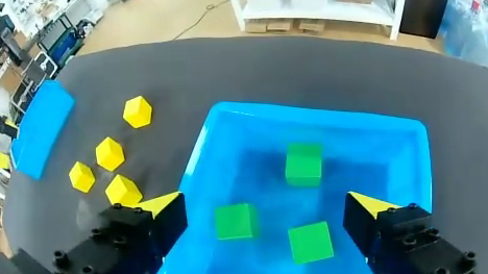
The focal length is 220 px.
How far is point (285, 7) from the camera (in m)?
1.361
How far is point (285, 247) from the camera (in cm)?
17.1
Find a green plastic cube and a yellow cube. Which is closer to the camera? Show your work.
Green plastic cube: at (303, 156), depth ≈ 18.1 cm
Yellow cube: at (137, 115), depth ≈ 25.9 cm
Compare the depths: 18.1 < 25.9
Closer to the camera: green plastic cube
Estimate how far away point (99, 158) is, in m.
0.227
